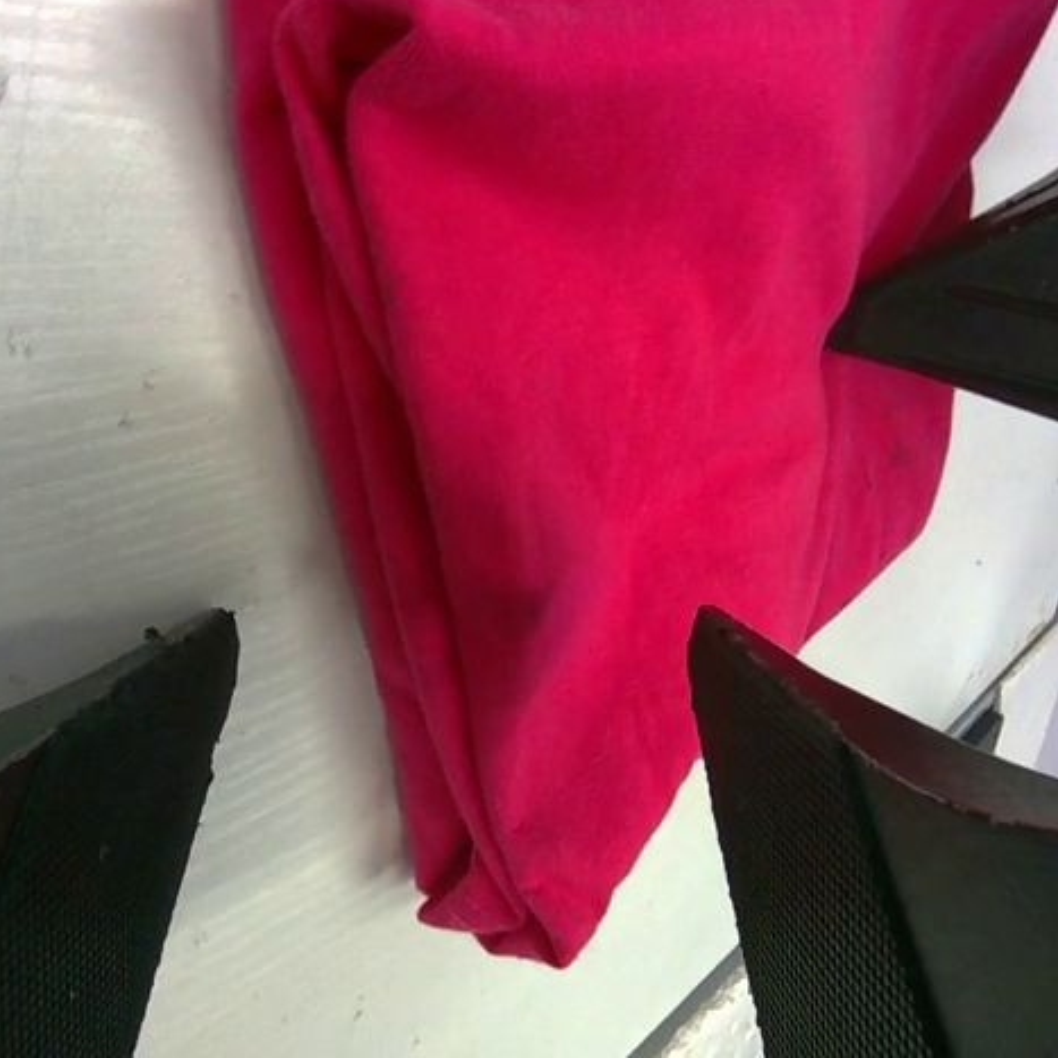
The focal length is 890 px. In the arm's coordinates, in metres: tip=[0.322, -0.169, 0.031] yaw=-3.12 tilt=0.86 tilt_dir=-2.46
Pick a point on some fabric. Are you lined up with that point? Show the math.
Fabric: at (574, 209)
Going straight down, the gripper lands at: (407, 645)
Error right in the image ≈ 0.029 m
Error up in the image ≈ 0.072 m
Image right, in the arm's axes = (cos(yaw), sin(yaw)) = (cos(-3.12), sin(-3.12)) = (-1.000, -0.022)
Image up, in the arm's axes = (-sin(yaw), cos(yaw)) = (0.022, -1.000)
Move = error right * image right + error up * image up = 0.029 * (-1.000, -0.022) + 0.072 * (0.022, -1.000) = (-0.027, -0.073) m
New position = tip + move = (0.322, -0.169) + (-0.027, -0.073) = (0.295, -0.242) m
Distance to move = sqrt((-0.027)^2 + (-0.073)^2) = 0.078 m
Lined up (within 0.02 m)? 0.078 >= 0.02, so no
